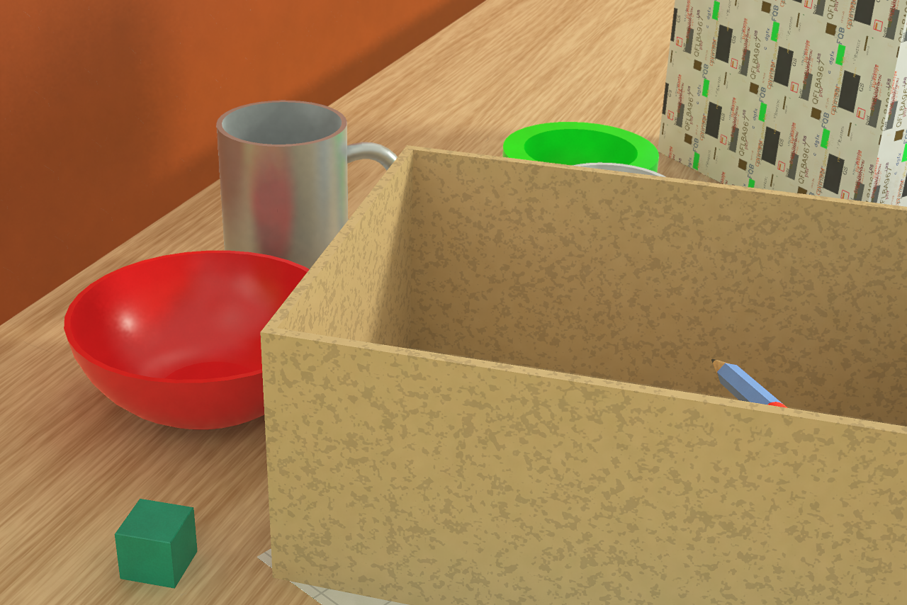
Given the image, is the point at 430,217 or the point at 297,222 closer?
the point at 430,217

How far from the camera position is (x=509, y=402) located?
465 millimetres

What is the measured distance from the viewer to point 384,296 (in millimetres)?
630

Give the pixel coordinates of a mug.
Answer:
[286,179]

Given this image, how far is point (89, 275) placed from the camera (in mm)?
770

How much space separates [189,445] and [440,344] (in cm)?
15.1

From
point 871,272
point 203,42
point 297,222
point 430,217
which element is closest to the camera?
point 871,272

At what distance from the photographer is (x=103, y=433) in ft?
2.050

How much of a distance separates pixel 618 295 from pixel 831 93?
0.862 feet

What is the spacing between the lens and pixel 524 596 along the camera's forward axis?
50.7 centimetres

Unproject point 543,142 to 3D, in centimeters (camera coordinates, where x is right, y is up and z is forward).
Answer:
(6.2, 11.1, 87.6)

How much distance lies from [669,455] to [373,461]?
0.115 metres

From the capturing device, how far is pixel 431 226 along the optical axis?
66.2 cm

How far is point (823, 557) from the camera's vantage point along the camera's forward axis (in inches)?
18.22

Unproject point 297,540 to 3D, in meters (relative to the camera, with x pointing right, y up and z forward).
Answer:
(-0.064, -0.098, 0.523)

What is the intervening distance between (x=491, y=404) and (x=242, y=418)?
0.596 ft

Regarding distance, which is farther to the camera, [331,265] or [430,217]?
[430,217]

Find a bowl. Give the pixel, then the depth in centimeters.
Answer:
(181, 334), 68.7 centimeters

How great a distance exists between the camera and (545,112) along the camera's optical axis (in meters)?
1.046
